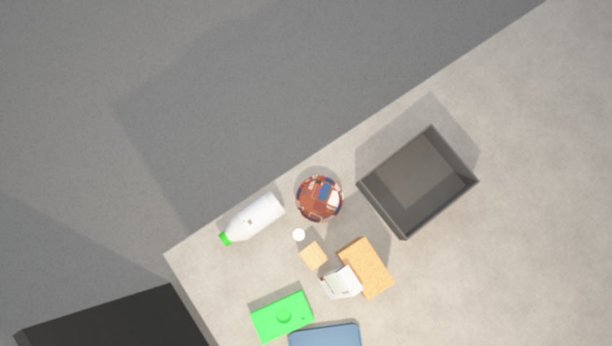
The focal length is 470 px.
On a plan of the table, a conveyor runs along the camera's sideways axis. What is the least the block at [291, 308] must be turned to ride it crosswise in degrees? 69°
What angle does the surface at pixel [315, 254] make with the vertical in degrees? 90°
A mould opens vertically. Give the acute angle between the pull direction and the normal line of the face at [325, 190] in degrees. 0°
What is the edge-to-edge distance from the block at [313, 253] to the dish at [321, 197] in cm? 3.6 centimetres
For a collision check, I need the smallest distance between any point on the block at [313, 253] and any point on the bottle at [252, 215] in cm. 8.1 centimetres
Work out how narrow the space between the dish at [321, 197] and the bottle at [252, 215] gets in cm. 2.5 centimetres
